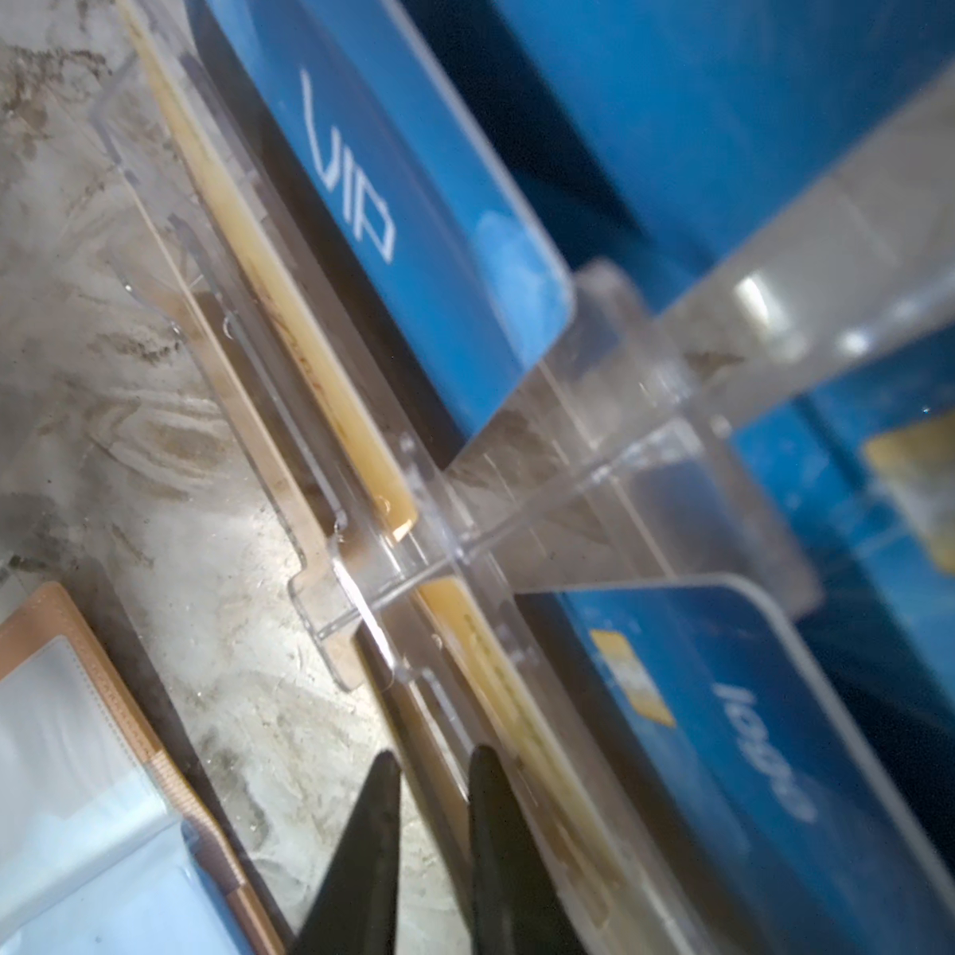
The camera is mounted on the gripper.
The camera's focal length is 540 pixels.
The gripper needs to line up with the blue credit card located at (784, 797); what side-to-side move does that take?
0.031 m right.
